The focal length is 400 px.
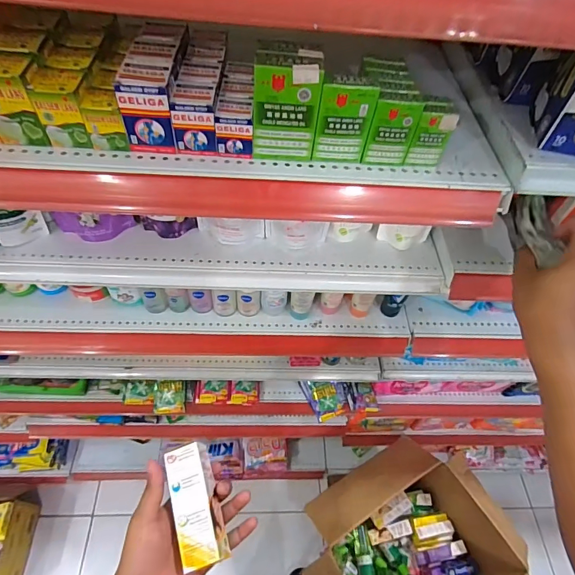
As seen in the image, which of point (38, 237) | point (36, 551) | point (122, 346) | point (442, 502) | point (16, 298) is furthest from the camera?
point (36, 551)

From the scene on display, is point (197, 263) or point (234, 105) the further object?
point (197, 263)

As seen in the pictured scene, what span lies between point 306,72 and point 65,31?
0.888ft

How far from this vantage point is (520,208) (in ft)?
1.522

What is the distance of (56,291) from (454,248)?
64.4 cm

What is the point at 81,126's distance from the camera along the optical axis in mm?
389

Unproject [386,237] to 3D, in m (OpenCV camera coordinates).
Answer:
(0.146, -0.074, 0.586)

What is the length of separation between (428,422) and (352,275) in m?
0.801

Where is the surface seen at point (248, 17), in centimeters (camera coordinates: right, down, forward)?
(-2.6, -17.8, 26.2)

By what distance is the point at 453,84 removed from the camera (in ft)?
1.780

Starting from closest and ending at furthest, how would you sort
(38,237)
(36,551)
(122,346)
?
(38,237), (122,346), (36,551)

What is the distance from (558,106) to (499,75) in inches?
4.62

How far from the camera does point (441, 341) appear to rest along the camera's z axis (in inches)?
31.97

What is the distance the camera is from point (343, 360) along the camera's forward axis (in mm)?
840

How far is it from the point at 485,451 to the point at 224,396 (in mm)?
1035

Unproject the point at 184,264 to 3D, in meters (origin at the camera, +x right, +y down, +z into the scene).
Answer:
(-0.144, -0.032, 0.551)

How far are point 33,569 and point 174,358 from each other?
3.383ft

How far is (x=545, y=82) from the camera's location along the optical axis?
1.403 ft

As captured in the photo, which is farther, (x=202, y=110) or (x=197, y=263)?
(x=197, y=263)

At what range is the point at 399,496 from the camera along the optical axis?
96.6 centimetres

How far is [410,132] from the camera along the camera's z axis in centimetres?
39.6

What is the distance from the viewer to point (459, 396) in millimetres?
1007
